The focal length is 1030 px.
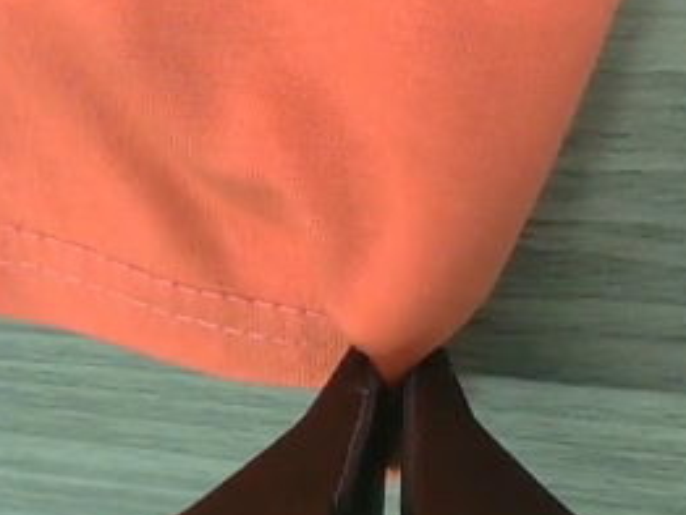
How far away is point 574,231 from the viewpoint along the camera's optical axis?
0.424 ft

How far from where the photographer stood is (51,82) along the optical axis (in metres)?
0.135

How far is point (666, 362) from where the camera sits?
138 mm

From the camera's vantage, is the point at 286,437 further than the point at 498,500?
Yes

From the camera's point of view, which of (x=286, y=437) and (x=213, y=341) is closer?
(x=286, y=437)

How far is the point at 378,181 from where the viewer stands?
0.125m

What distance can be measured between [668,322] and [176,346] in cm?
7.2

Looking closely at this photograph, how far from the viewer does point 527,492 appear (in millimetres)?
89

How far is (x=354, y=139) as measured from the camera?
0.123 metres

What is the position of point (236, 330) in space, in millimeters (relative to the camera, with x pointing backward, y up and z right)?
(-152, -11, -15)

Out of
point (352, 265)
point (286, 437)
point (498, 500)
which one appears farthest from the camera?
point (352, 265)

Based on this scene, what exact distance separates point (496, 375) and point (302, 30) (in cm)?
6.1

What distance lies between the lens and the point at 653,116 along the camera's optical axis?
0.115 metres

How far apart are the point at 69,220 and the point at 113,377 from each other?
4.3 centimetres

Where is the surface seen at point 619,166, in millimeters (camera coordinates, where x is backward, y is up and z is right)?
(-121, 11, 33)

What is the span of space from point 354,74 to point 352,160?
12 mm

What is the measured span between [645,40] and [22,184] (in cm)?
8.8

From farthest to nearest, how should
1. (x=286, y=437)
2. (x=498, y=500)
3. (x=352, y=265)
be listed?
(x=352, y=265) → (x=286, y=437) → (x=498, y=500)

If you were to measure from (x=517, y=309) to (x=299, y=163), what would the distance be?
3.8 centimetres

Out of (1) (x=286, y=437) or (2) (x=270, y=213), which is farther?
(2) (x=270, y=213)

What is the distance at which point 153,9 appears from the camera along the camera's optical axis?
0.402ft

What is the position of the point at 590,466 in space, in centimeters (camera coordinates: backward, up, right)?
(-15.8, -3.2, 3.9)

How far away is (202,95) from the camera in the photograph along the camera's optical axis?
0.418ft
